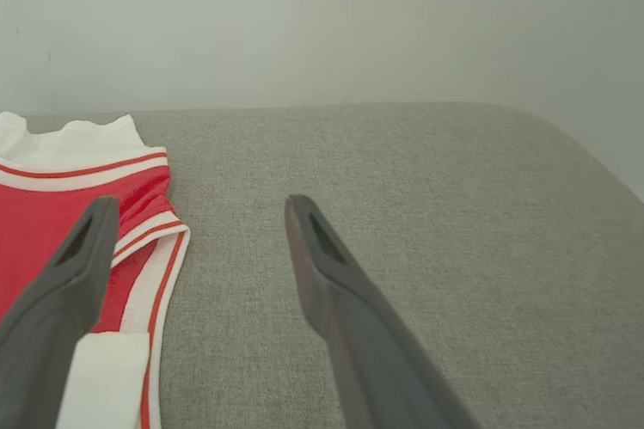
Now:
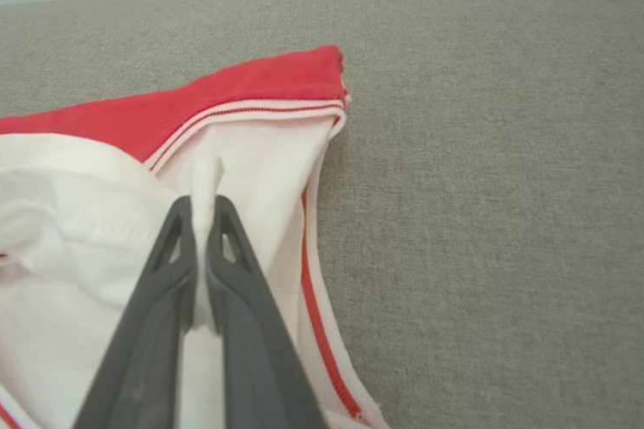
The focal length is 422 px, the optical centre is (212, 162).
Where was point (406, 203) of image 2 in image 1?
[232, 325]
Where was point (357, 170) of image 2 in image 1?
[197, 297]
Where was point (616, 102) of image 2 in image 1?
[394, 228]
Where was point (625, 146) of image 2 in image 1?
[397, 265]
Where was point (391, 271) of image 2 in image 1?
[215, 388]
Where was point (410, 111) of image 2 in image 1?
[244, 240]
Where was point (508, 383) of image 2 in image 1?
out of view
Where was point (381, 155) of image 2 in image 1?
[217, 282]
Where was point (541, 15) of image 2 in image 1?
[351, 153]
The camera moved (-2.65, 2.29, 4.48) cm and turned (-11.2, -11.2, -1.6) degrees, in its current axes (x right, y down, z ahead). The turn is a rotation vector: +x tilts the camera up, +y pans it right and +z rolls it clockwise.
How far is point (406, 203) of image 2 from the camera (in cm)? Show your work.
In image 1: (232, 325)
Lens distortion: small
Without the rotation = (232, 325) rotated by (11.2, 11.2, 1.6) degrees = (310, 240)
Shift in x = 310 - 406 = -96 px
Pixels from centre = 310 - 212 = 98 px
Depth = (focal length · move right - pixels from centre · move ahead) / shift = (422 · (-2.65) - 98 · 4.48) / (-96) = (-1118.3 - 439.04) / (-96) = -1557.34 / (-96) = 16.2 cm
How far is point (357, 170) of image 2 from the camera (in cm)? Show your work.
In image 1: (197, 297)
Lens distortion: small
Without the rotation = (197, 297) rotated by (11.2, 11.2, 1.6) degrees = (277, 212)
Shift in x = 277 - 357 = -80 px
Pixels from centre = 277 - 212 = 65 px
Depth = (focal length · move right - pixels from centre · move ahead) / shift = (422 · (-2.65) - 65 · 4.48) / (-80) = (-1118.3 - 291.2) / (-80) = -1409.5 / (-80) = 17.6 cm
